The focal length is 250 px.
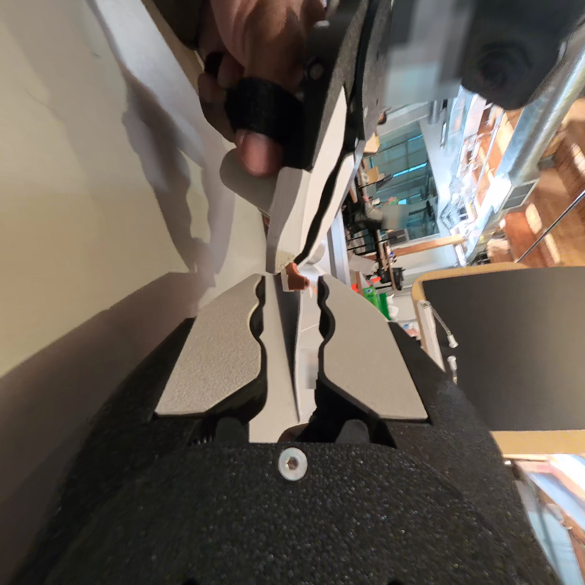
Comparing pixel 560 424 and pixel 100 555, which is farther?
pixel 560 424

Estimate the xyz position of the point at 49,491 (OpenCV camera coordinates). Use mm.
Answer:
(-85, 69, 86)

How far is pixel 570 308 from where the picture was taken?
46.9 cm

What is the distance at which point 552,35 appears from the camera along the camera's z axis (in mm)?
97

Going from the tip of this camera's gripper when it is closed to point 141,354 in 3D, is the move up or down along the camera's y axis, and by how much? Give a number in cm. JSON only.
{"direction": "down", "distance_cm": 4.0}

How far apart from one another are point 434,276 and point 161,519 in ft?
1.928

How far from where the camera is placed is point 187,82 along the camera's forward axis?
197mm

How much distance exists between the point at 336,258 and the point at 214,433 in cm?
54.0

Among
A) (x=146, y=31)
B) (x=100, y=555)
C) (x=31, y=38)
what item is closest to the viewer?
(x=100, y=555)

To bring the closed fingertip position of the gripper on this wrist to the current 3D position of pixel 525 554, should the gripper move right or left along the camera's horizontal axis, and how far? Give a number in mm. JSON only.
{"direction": "right", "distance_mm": 41}

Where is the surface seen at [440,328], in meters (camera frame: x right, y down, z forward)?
(0.295, 0.072, 0.491)

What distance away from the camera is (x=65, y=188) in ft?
0.351

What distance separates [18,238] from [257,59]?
0.415ft

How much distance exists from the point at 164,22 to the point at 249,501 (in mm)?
294

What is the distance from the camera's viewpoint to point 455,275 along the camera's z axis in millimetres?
516

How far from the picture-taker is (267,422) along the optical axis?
8.28 inches

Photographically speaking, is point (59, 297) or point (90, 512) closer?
point (90, 512)

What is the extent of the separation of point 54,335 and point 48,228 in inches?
1.69

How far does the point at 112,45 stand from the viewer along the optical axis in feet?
0.466

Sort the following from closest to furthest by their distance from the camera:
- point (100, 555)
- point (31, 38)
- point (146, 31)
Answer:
point (100, 555) < point (31, 38) < point (146, 31)

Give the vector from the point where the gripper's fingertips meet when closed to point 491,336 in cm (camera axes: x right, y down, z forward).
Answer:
(38.1, 9.3, 32.5)

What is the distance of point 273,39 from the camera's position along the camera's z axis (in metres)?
0.113

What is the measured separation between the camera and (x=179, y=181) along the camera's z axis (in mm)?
170

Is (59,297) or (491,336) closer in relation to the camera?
(59,297)

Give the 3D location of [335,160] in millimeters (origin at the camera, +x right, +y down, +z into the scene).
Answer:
(23, -71, 133)

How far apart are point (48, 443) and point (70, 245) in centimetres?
7.6

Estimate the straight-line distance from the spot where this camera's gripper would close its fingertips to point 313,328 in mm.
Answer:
172
